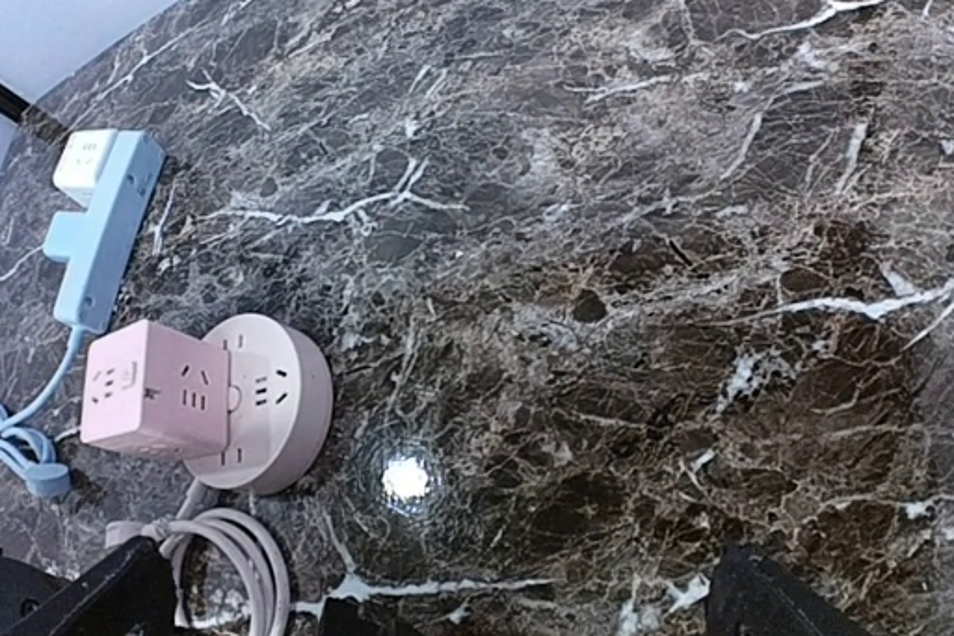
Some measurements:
What advance is still needed to bring the fingertips level with the pink cube socket seen at (142, 387) in centimetres? No need to be exact. Format: JSON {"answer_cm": 17}
What is the projected distance from the fingertips to the round socket seen at (263, 406) along the approach direction in centimetres? No need to be exact. Format: JSON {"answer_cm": 19}
I need to line up with the pink cube socket seen at (142, 387). How far sideways in centimetres? No need to be exact. Format: JSON Use signs: + is left. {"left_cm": 14}
Compute the lateral displacement of the round socket seen at (263, 406) from the center of the fingertips. Give it in centimetres. No need to be exact. Format: JSON Positive means left. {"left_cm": 9}
